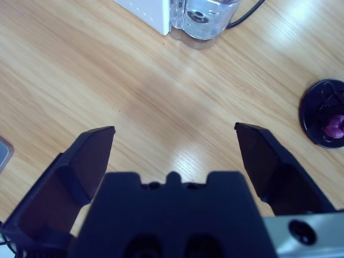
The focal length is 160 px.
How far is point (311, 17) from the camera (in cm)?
25.1
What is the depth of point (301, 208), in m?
0.068
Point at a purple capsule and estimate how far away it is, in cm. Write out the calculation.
Pixel: (333, 126)
Edges: (333, 115), (333, 138)
Apparent size = 138 - 115 = 23 px
True size ≈ 3.2 cm
Distance from the camera = focal length * true size / apparent size = 160 * 3.2 / 23 = 22.3 cm
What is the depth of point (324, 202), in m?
0.058
